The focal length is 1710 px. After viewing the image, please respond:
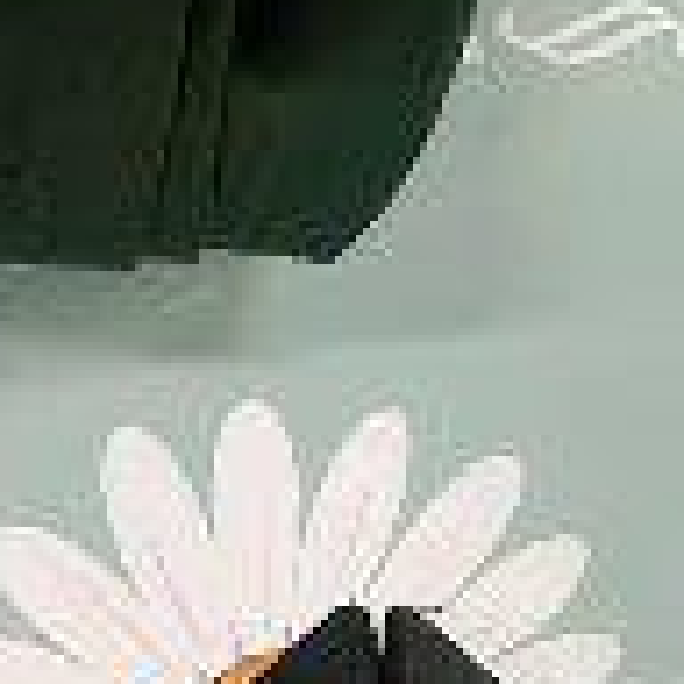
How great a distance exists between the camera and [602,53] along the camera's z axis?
0.257 meters

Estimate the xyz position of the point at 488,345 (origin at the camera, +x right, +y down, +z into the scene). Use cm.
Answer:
(2.3, 0.1, 26.4)

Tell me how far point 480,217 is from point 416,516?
0.048m

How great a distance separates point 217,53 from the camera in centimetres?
22.5

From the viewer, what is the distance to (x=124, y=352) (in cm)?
25.0

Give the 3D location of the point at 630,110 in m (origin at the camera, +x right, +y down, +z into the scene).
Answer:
(0.044, -0.035, 0.261)

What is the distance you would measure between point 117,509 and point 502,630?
6.6 cm

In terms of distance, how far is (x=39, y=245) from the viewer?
0.232m

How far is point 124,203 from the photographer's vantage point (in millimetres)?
230

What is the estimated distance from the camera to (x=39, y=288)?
24.5 cm

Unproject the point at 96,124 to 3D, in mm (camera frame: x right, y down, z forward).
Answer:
(-32, -29, 229)

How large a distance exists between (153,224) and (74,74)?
22 millimetres

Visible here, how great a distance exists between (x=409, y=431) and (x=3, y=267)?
0.216ft

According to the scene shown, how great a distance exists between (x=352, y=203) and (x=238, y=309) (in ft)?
0.089

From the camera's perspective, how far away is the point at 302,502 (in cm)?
26.2

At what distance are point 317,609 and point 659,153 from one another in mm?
88

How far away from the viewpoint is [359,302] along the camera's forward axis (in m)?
0.257

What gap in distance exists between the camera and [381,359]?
0.260 metres
